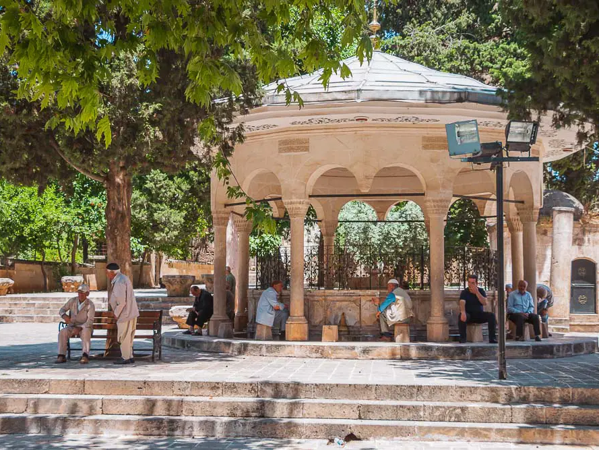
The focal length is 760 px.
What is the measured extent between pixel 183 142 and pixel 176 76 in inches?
49.5

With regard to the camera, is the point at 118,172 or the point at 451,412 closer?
the point at 451,412

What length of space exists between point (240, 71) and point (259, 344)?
486 cm

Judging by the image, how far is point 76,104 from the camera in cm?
1242

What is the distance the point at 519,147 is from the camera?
32.6ft

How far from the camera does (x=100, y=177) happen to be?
14512 millimetres

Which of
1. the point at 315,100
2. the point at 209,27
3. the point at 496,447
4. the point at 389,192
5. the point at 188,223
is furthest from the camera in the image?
the point at 188,223

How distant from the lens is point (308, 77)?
48.6 feet

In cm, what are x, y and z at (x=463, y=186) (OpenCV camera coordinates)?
(392, -92, 1810)

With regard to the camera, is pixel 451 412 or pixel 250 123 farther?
pixel 250 123

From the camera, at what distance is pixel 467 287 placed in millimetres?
14123

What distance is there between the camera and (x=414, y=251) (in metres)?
16.1

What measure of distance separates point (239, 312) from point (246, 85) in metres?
5.22

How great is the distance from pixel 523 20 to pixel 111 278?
726 cm

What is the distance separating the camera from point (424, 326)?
47.8ft

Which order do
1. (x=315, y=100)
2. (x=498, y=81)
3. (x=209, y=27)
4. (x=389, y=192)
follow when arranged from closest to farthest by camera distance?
(x=209, y=27)
(x=315, y=100)
(x=389, y=192)
(x=498, y=81)

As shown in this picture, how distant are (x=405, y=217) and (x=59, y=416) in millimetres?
22351

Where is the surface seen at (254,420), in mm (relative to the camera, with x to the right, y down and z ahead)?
(-531, 2300, 8967)

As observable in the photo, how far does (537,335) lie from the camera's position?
45.6 ft

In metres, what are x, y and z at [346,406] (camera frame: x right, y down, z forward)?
(0.56, 2.17, 9.09)

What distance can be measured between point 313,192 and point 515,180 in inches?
200

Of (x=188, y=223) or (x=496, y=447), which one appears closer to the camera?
(x=496, y=447)

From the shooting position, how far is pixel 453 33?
2749cm
